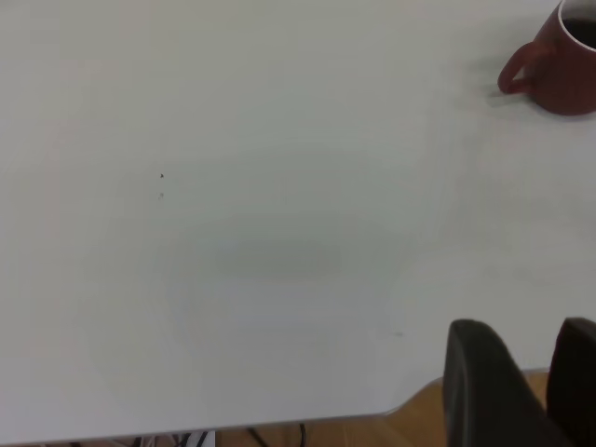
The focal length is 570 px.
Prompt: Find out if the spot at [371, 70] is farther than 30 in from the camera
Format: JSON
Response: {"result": false}

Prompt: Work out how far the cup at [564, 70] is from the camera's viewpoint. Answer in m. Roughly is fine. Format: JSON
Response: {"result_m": 0.52}

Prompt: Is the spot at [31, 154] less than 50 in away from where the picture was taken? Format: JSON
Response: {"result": true}

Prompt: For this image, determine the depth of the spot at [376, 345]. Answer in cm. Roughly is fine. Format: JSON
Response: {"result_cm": 47}

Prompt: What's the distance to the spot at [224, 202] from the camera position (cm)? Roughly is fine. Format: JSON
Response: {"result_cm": 53}

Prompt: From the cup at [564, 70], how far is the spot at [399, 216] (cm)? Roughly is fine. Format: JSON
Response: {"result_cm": 20}

